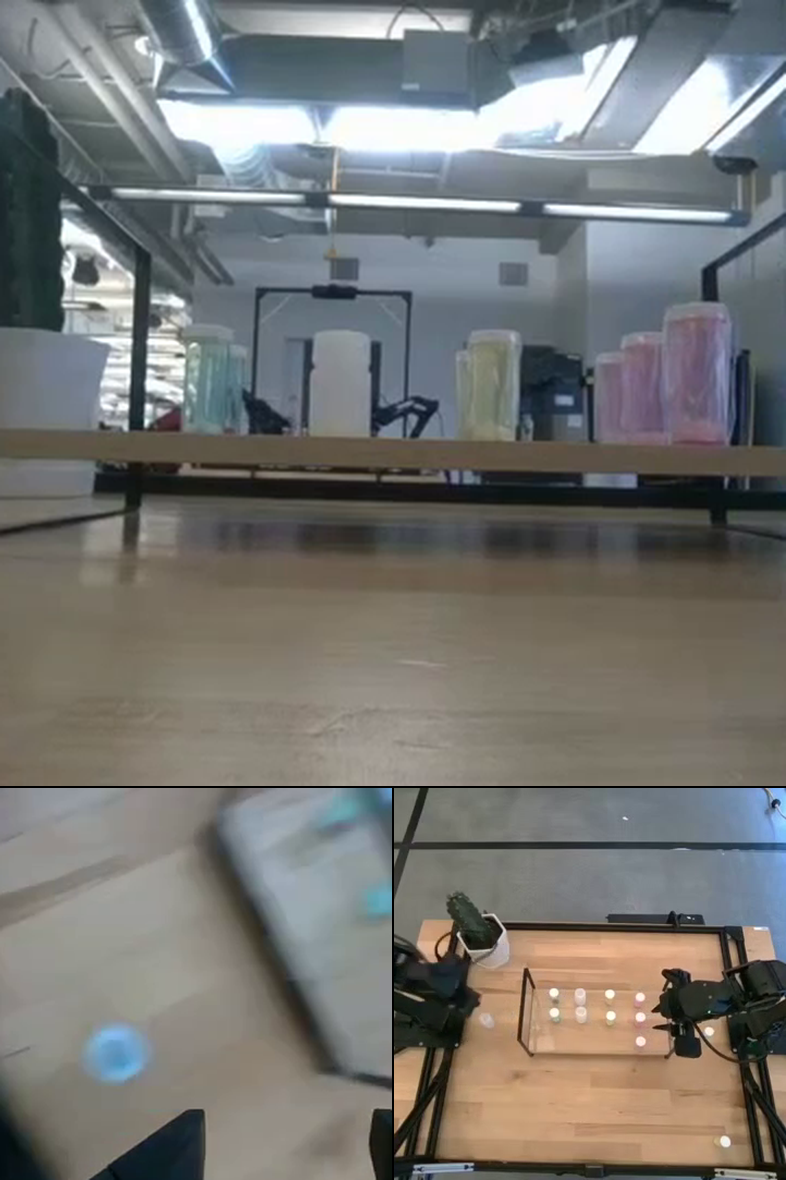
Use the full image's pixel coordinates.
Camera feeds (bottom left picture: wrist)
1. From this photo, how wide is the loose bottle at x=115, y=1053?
About 0.044 metres
